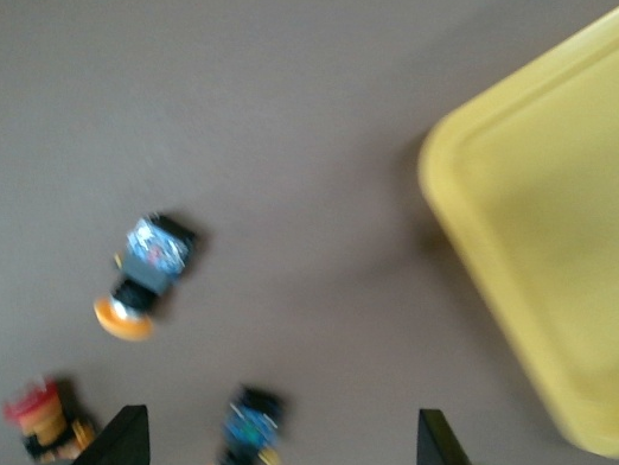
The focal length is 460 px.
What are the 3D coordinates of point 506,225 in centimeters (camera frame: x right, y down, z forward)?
(13.3, -0.4, 30.6)

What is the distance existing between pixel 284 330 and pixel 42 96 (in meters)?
0.23

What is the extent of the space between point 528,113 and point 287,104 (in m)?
0.15

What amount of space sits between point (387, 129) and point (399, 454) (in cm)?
24.8

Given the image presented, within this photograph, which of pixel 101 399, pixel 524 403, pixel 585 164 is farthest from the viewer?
pixel 101 399

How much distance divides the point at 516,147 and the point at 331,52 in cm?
13.3

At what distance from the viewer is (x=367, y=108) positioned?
0.30 metres

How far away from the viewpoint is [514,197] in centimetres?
30.2

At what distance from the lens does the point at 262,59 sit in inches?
11.62

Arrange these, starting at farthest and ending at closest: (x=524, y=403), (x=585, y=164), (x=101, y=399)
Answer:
1. (x=101, y=399)
2. (x=524, y=403)
3. (x=585, y=164)

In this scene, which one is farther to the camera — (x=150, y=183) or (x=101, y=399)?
(x=101, y=399)

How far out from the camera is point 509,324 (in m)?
0.29

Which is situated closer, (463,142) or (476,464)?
(463,142)

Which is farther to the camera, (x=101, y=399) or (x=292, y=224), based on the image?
(x=101, y=399)

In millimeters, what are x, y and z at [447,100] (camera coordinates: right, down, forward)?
(88, -84, 292)

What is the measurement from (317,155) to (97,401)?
0.26m

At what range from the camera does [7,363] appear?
14.04 inches

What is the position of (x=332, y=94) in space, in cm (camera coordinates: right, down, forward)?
(1.5, -8.8, 29.7)

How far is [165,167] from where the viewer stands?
31.5 centimetres

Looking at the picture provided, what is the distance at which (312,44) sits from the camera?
0.29 m

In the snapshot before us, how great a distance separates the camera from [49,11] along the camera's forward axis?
0.30 m

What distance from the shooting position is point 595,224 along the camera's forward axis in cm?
30.2

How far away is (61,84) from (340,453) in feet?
1.10
